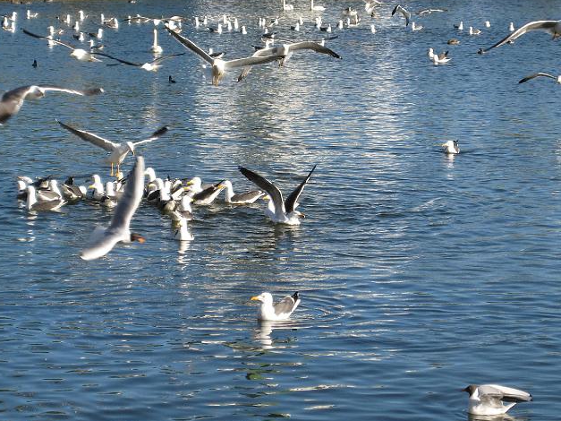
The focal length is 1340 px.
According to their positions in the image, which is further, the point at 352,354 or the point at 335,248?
the point at 335,248

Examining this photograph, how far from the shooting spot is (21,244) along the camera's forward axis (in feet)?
54.1

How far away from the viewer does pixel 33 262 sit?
1561 centimetres

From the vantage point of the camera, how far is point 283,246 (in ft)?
54.4

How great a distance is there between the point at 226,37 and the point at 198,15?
8311 millimetres

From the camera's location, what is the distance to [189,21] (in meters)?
48.4

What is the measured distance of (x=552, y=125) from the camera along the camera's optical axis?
90.4 ft

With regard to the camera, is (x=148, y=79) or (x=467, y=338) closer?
(x=467, y=338)

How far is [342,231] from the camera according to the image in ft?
57.1

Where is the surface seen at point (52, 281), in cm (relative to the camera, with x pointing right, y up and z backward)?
(-253, -79, -1474)

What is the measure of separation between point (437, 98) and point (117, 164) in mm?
14091

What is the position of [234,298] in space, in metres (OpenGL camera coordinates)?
(-0.49, -0.94, -14.26)

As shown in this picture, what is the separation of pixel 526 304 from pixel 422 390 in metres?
3.19

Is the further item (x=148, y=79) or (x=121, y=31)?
(x=121, y=31)

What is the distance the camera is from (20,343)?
1252 cm

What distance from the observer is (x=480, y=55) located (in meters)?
42.8

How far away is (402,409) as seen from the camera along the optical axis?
10.9 meters

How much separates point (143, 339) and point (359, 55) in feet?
98.9

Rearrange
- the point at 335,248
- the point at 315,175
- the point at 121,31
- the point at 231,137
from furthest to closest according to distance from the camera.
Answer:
the point at 121,31 → the point at 231,137 → the point at 315,175 → the point at 335,248

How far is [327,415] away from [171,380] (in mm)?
1533

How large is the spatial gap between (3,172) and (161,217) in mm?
4564

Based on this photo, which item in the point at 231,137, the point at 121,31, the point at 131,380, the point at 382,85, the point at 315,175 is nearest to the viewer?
the point at 131,380

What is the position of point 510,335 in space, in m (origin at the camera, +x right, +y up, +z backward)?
(2.23, -1.21, -13.02)
